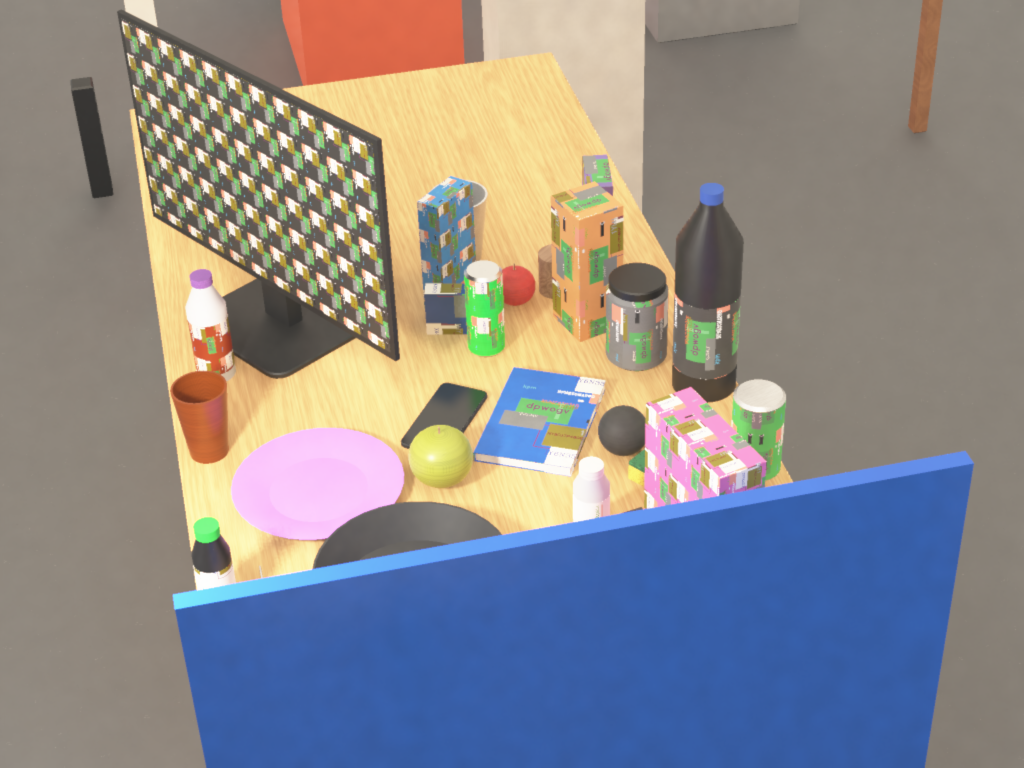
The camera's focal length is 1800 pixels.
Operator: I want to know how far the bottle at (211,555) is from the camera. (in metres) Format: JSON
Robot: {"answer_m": 2.08}
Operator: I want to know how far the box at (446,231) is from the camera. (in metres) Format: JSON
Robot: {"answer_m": 2.56}
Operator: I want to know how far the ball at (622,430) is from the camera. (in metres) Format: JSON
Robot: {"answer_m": 2.32}
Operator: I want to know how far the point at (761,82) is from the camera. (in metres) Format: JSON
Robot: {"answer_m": 4.45}
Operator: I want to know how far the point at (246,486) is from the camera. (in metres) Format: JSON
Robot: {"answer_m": 2.32}
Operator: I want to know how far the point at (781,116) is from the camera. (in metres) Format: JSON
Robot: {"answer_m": 4.31}
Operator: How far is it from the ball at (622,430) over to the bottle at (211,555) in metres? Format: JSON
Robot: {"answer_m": 0.56}
